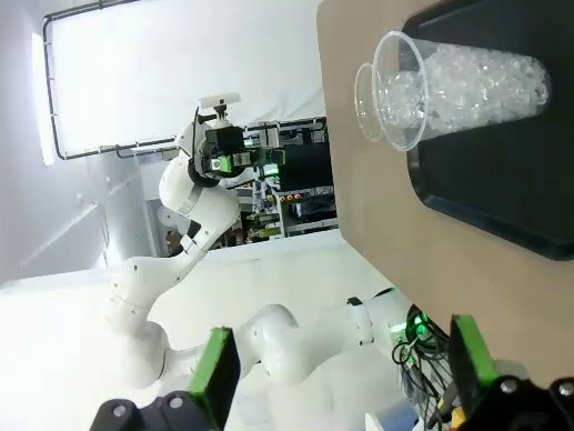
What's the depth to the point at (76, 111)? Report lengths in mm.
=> 2466 millimeters
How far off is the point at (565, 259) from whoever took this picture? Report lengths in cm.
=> 32.4 centimeters
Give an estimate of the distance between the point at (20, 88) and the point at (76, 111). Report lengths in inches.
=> 37.6 inches
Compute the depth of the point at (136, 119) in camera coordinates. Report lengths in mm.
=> 2513 millimeters
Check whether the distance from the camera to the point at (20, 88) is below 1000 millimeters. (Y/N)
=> N
